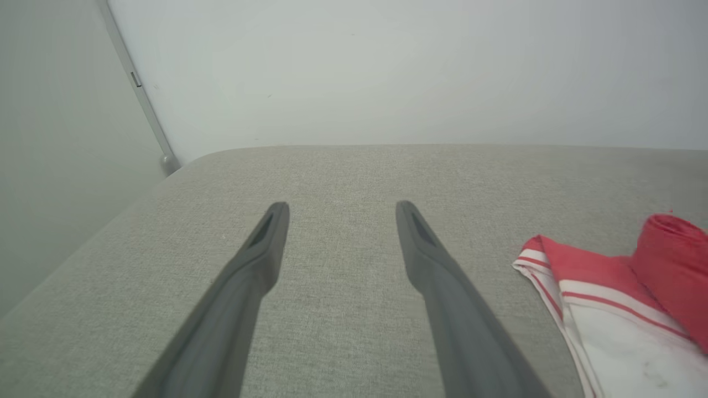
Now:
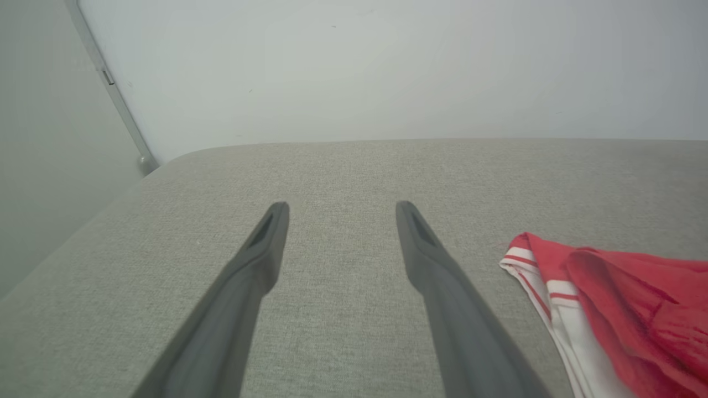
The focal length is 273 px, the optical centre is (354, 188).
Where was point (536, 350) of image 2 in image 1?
[547, 347]
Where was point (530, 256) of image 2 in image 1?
[543, 258]
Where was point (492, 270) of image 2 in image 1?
[505, 270]
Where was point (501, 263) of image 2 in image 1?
[514, 264]
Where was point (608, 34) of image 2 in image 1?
[626, 43]
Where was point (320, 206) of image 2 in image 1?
[338, 206]
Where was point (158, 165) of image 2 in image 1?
[180, 164]
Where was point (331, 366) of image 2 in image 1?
[350, 353]
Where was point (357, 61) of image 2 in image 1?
[374, 68]
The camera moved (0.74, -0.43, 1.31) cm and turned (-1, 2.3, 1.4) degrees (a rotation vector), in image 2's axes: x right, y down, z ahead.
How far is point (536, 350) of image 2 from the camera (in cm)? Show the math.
In image 1: (547, 347)
Lens distortion: small
With the camera's turn undone = (547, 347) rotated by (1, -2.3, -1.4) degrees = (533, 332)
Disparity in y = 332 - 350 = -18 px
Pixels from centre = 332 - 188 = 144 px
Depth = (focal length · move down - pixels from centre · move ahead) / disparity = (273 · (-0.43) - 144 · 1.31) / (-18) = (-117.39 - 188.64) / (-18) = -306.03 / (-18) = 17.0 cm
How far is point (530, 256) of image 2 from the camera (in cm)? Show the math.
In image 1: (543, 258)
Lens distortion: small
With the camera's turn undone = (543, 258) rotated by (1, -2.3, -1.4) degrees = (528, 247)
Disparity in y = 247 - 256 = -9 px, too small to triangulate
Estimated depth ≈ 21.7 cm
